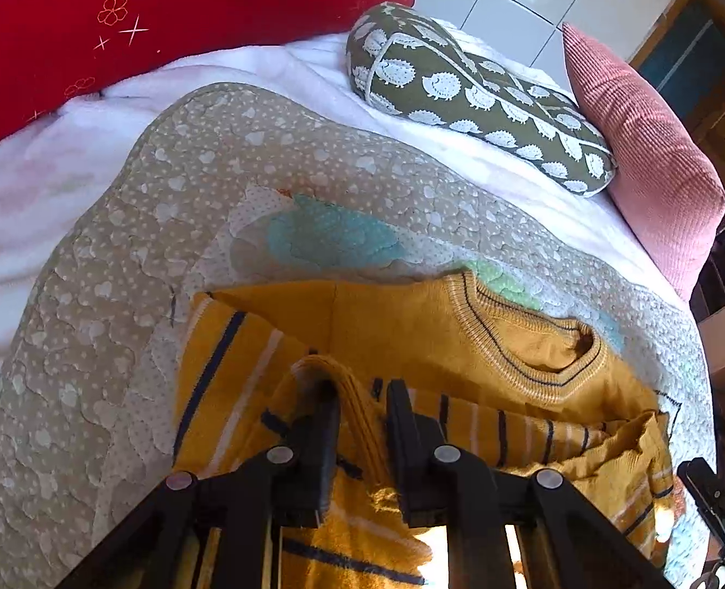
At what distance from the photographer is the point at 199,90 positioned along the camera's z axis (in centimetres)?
22.6

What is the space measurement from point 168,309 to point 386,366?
0.423 ft

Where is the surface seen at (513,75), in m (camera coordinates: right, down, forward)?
(0.247, -0.362, 0.421)

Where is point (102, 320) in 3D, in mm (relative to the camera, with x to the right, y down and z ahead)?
(-147, 14, 147)

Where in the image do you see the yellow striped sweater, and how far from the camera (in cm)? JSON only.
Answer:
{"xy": [420, 328], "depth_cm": 20.3}

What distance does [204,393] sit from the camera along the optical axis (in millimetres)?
135

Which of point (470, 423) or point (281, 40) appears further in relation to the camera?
point (281, 40)

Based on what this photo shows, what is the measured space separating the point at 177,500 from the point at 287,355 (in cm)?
9.8

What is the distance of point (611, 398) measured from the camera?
222mm

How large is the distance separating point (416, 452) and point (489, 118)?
37.1cm

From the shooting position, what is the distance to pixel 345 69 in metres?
0.360

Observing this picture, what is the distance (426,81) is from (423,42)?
45 millimetres

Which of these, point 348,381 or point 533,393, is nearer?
point 348,381

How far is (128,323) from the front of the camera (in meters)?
0.153

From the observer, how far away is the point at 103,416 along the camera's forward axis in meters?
0.126

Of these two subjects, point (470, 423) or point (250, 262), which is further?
point (250, 262)

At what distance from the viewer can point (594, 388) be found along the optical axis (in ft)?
0.729

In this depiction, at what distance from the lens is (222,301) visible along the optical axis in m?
0.165
